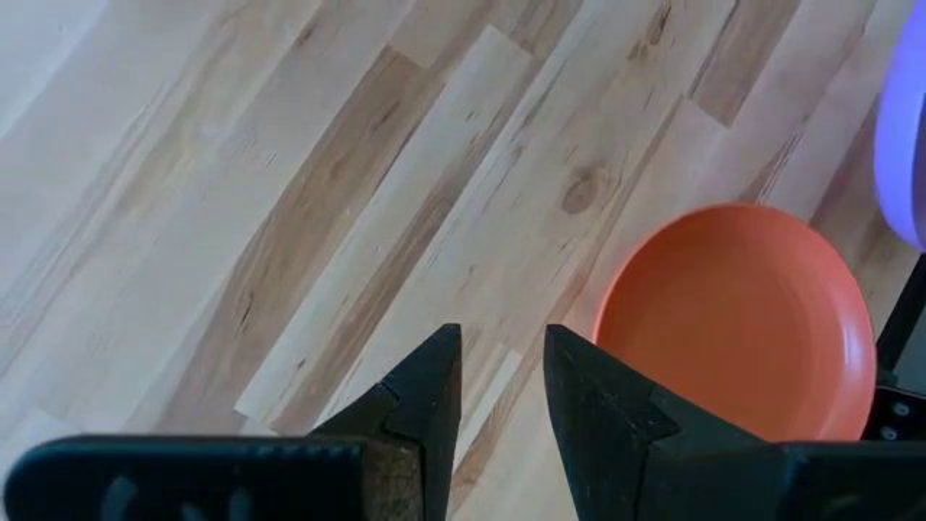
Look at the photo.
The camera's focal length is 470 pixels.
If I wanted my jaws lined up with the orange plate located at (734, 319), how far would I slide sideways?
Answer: Estimate: 172mm right.
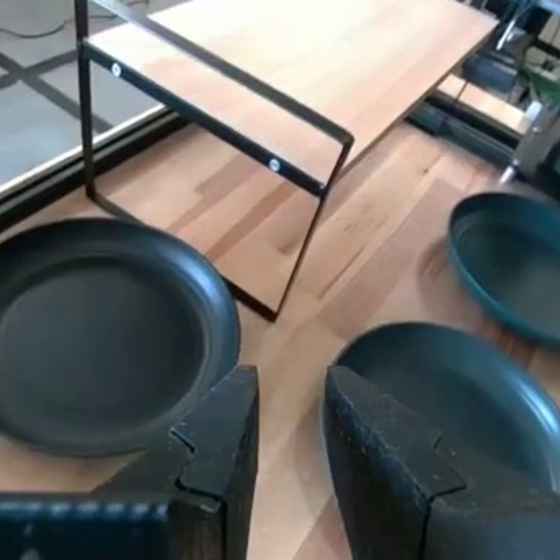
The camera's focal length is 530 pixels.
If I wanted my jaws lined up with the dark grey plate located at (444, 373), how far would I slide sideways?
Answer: Estimate: 145mm right.
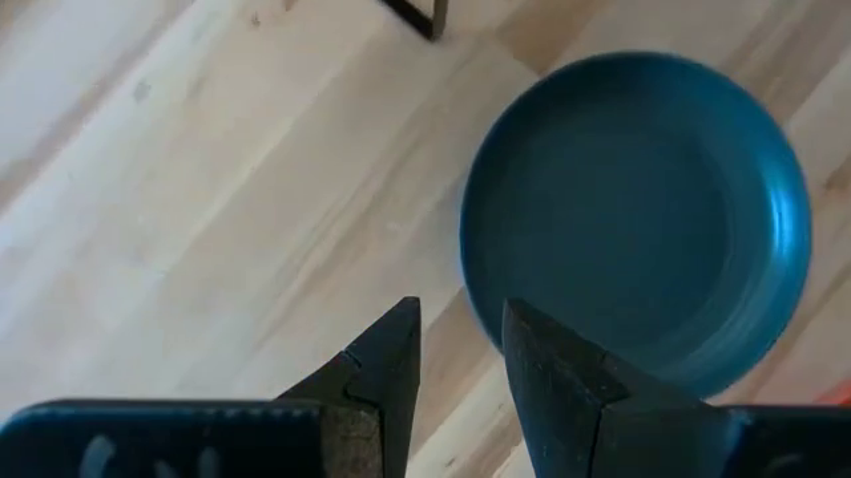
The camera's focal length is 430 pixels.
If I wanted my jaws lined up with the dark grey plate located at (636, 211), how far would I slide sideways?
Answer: Estimate: 113mm right.
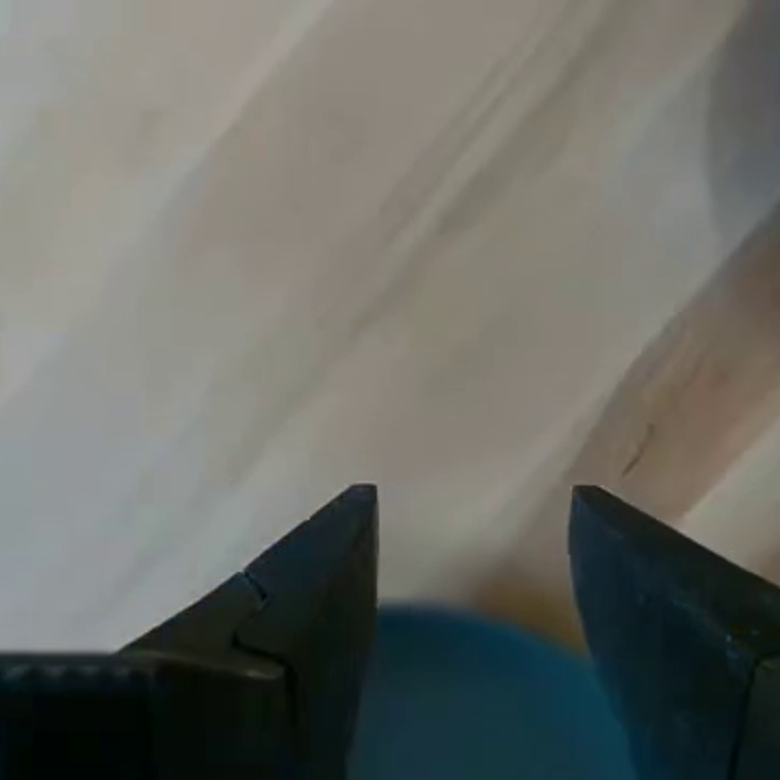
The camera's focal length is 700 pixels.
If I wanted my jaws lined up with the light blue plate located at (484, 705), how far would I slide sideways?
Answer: Estimate: 10mm right.
